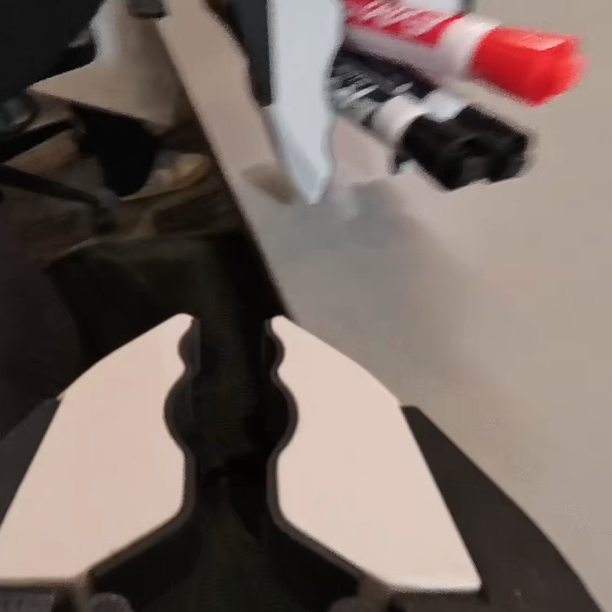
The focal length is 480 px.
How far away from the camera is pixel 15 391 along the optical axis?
0.195 meters

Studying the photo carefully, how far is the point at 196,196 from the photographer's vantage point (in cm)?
132.3

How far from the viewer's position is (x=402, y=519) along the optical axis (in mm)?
73

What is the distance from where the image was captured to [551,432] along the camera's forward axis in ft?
0.622

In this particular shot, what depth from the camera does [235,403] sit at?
0.863ft

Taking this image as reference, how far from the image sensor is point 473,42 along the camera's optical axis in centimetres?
16.7

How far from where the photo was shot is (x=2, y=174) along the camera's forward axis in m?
1.179

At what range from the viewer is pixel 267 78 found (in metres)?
0.188

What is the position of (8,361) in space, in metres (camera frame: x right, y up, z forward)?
(-0.134, -0.025, 0.196)

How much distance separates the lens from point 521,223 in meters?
0.250

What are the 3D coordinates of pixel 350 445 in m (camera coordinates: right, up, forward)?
(0.007, -0.025, 0.087)
